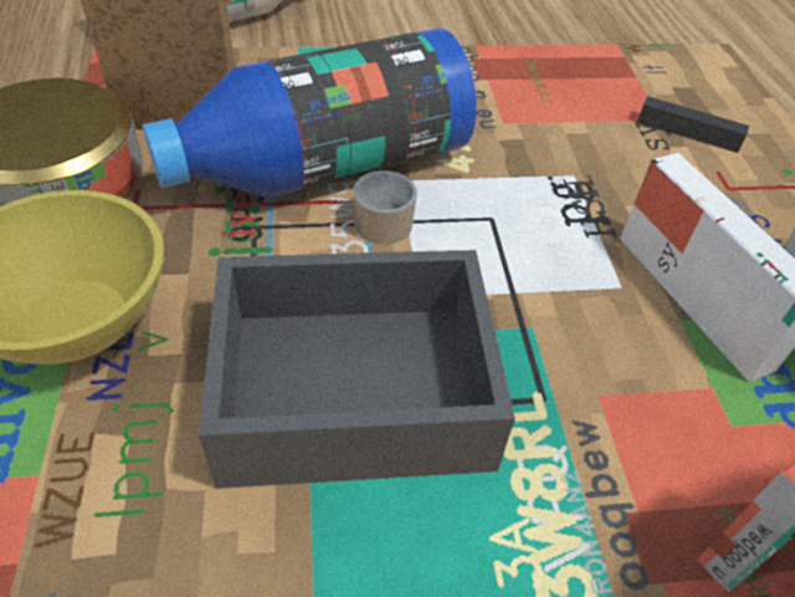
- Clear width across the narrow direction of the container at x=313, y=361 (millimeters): 70 millimetres
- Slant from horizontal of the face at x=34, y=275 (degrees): 51°
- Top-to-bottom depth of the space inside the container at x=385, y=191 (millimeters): 18 millimetres
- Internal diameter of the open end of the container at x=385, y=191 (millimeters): 27 millimetres
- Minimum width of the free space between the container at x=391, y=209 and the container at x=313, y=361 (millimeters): 43 millimetres
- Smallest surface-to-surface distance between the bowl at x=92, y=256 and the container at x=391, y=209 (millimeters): 93 millimetres
